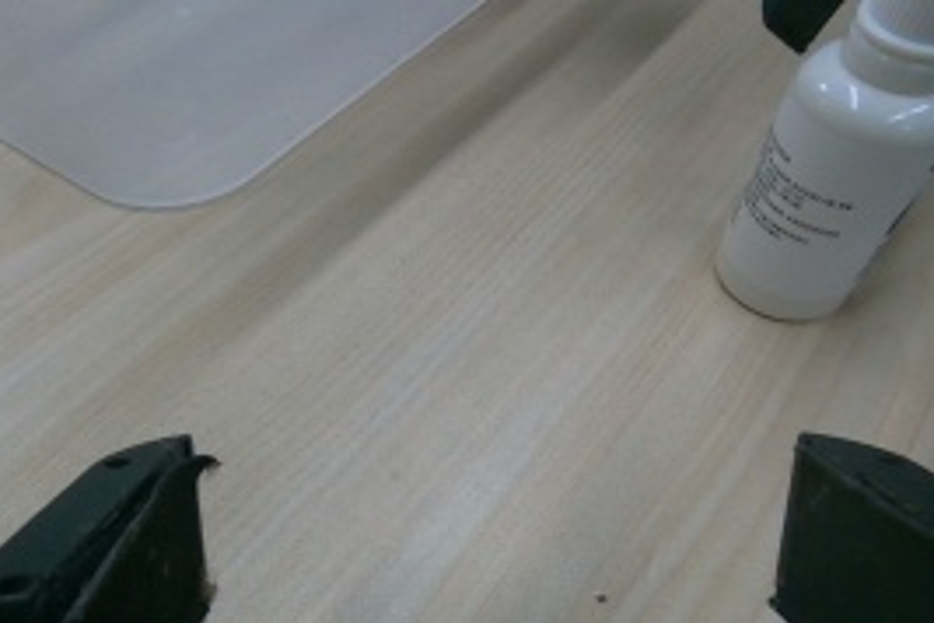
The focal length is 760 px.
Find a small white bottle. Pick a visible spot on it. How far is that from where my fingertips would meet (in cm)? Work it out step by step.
Where the fingertips would meet: pixel (498, 470), depth ≈ 11.4 cm
Small white bottle: pixel (872, 113), depth ≈ 13.3 cm
Ahead = object depth − fingertip depth = 13.3 − 11.4 = 1.9 cm
Right of the fingertips ≈ 6.8 cm
Down from the fingertips ≈ -6.1 cm
Straight-line distance = √(ahead² + right² + down²) = √(1.9² + 6.8² + (-6.1)²) = 9.3 cm
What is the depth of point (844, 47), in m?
0.134
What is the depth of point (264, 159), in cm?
20.2
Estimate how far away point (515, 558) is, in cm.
14.2
